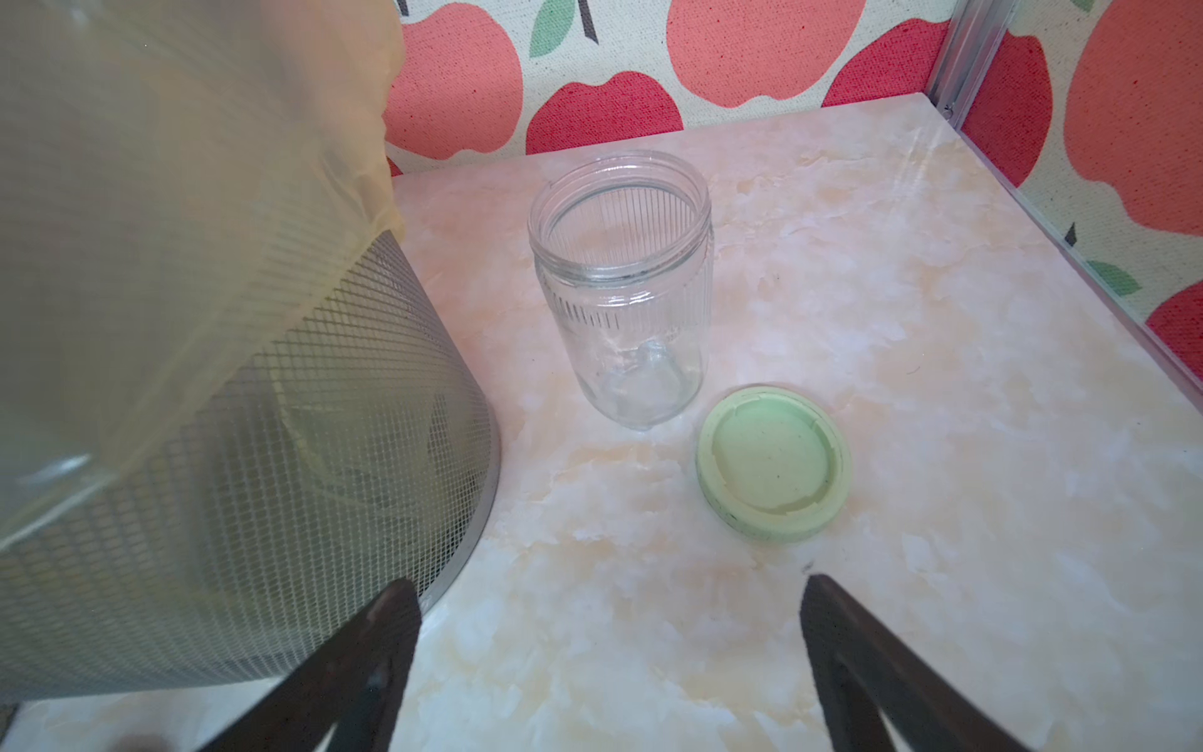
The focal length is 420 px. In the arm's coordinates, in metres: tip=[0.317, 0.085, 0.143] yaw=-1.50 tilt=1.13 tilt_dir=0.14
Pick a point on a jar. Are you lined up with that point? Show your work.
Jar: pixel (649, 301)
Going straight down, the gripper lands at: (649, 662)
Error right in the picture ≈ 0.014 m
Error up in the picture ≈ 0.108 m
Picture right, in the arm's axes = (cos(yaw), sin(yaw)) = (cos(-1.50), sin(-1.50)) = (0.071, -0.997)
Picture up, in the arm's axes = (-sin(yaw), cos(yaw)) = (0.997, 0.071)
Move = error right × picture right + error up × picture up = 0.014 × (0.071, -0.997) + 0.108 × (0.997, 0.071) = (0.109, -0.006) m
New position = tip + move = (0.317, 0.085) + (0.109, -0.006) = (0.426, 0.079) m
Length of the move = √(0.109² + (-0.006)²) = 0.109 m
Lined up (within 0.02 m)? 0.109 ≥ 0.02, so no
